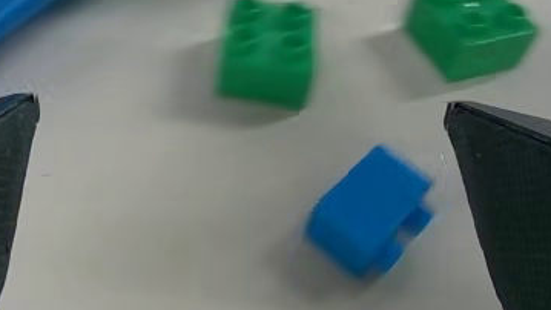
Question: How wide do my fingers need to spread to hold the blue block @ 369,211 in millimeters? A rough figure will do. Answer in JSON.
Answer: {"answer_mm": 35}

